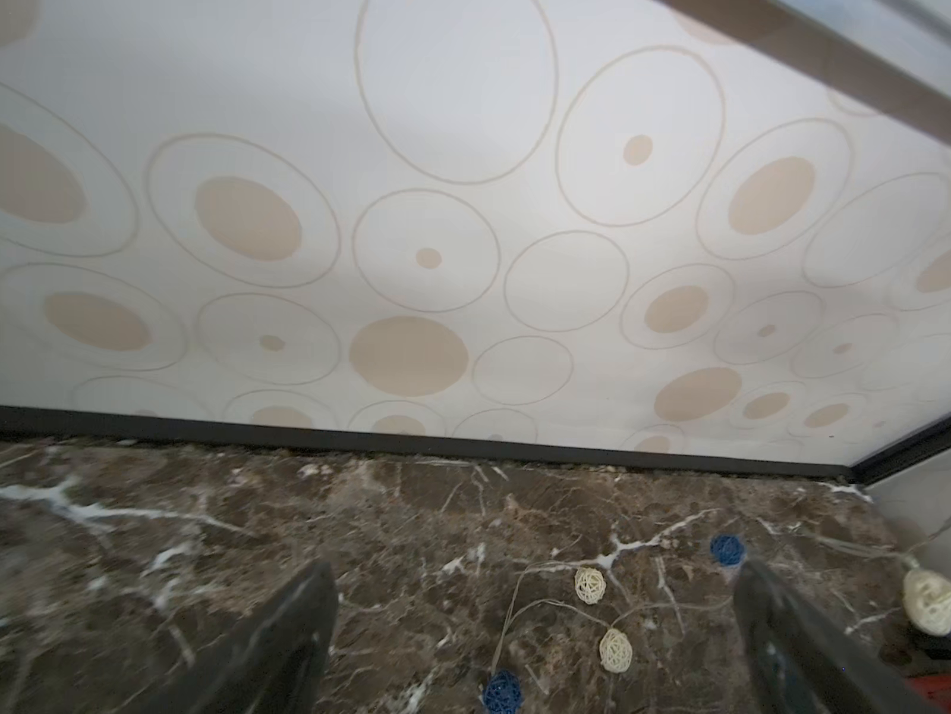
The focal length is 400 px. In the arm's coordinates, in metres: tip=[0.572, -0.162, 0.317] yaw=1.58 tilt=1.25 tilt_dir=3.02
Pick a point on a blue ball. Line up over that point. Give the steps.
Blue ball: at (509, 690)
Spot straight below the gripper: (395, 702)
Gap right in the picture ≈ 0.089 m
Gap up in the picture ≈ 0.009 m
Picture right, in the arm's axes = (cos(yaw), sin(yaw)) = (cos(1.58), sin(1.58)) = (-0.009, 1.000)
Picture up, in the arm's axes = (-sin(yaw), cos(yaw)) = (-1.000, -0.009)
Move = gap right × picture right + gap up × picture up = 0.089 × (-0.009, 1.000) + 0.009 × (-1.000, -0.009) = (-0.010, 0.089) m
Target = tip + move = (0.572, -0.162) + (-0.010, 0.089) = (0.562, -0.073) m
Length of the move = √((-0.010)² + 0.089²) = 0.090 m
Lined up before moving (within 0.02 m)? 0.090 ≥ 0.02, so no
